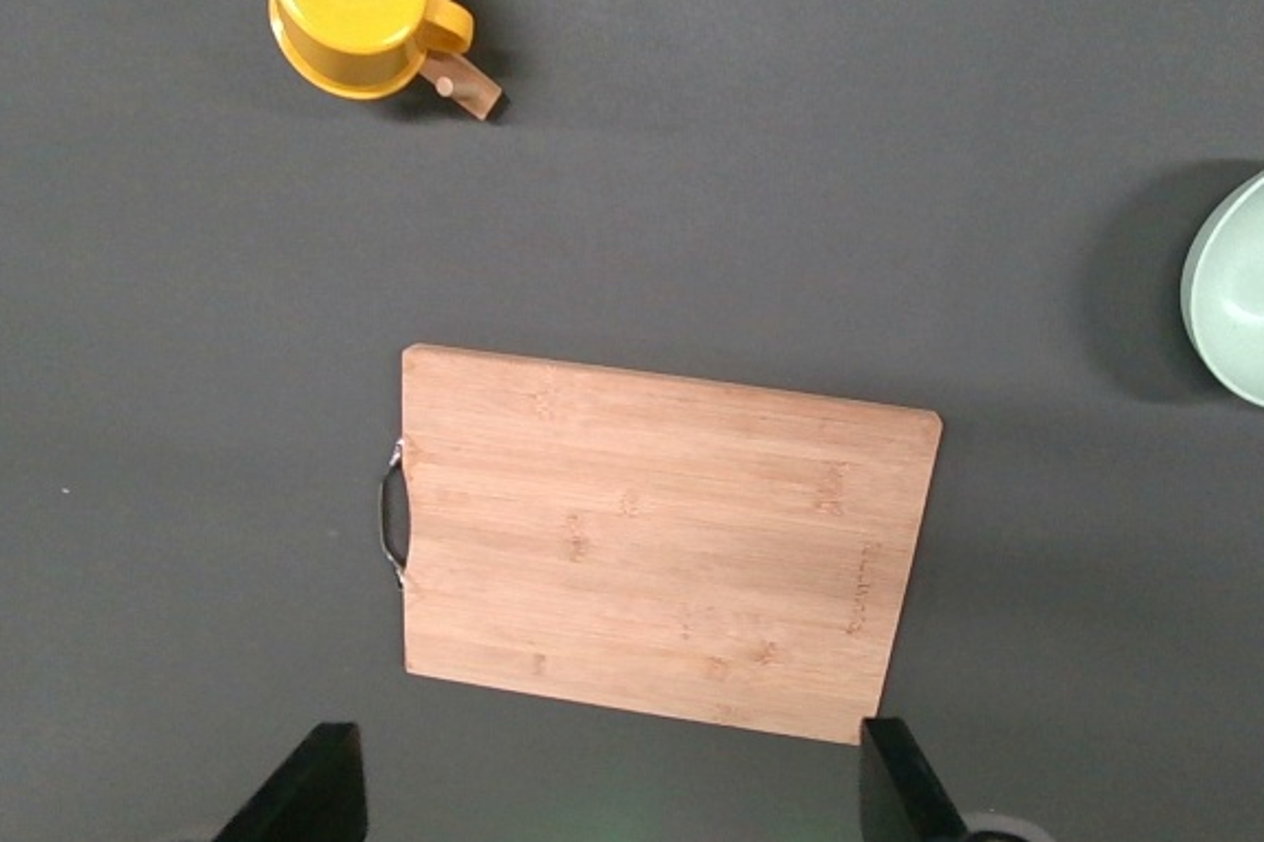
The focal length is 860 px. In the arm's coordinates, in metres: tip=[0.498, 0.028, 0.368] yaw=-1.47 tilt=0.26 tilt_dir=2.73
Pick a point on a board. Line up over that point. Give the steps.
Board: at (684, 548)
Spot straight below the gripper: (729, 366)
Offset right in the image ≈ -0.027 m
Offset up in the image ≈ -0.117 m
Image right, in the arm's axes = (cos(yaw), sin(yaw)) = (cos(-1.47), sin(-1.47)) = (0.101, -0.995)
Image up, in the arm's axes = (-sin(yaw), cos(yaw)) = (0.995, 0.101)
Move = offset right × image right + offset up × image up = -0.027 × (0.101, -0.995) + (-0.117) × (0.995, 0.101) = (-0.119, 0.015) m
Goal = tip + move = (0.498, 0.028) + (-0.119, 0.015) = (0.379, 0.043) m
Length of the move = √((-0.119)² + 0.015²) = 0.120 m
Already lined up (within 0.02 m)? 0.120 ≥ 0.02, so no
